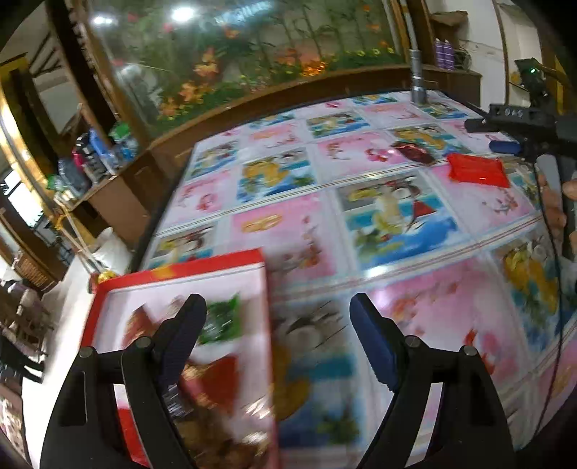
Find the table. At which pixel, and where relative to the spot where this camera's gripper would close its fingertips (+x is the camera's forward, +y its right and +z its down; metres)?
[360, 169], offset (0.162, 0.120, -0.131)

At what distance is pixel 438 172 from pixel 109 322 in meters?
0.499

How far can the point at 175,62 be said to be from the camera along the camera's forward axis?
0.882m

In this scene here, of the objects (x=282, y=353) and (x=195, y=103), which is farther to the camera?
(x=195, y=103)

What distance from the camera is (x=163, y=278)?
0.784ft

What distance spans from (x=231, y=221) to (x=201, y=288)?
0.359 feet

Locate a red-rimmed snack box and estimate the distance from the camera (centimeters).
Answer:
(180, 284), 23.7 centimeters

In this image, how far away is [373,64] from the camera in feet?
3.181

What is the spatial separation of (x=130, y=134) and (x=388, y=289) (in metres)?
1.511

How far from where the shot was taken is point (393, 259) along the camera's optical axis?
0.189 metres

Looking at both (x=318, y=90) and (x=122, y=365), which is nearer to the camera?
(x=122, y=365)

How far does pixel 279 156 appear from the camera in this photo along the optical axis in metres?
0.390

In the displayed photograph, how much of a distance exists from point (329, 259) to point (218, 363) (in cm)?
13.8

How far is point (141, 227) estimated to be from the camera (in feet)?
4.663

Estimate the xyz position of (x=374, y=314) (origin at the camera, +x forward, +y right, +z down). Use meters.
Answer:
(0.087, 0.043, 0.034)

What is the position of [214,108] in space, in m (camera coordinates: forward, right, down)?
(1.105, -0.369, -0.747)

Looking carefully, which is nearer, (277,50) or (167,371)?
(167,371)

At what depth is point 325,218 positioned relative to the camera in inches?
9.89

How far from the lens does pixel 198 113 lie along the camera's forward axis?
1.111 meters
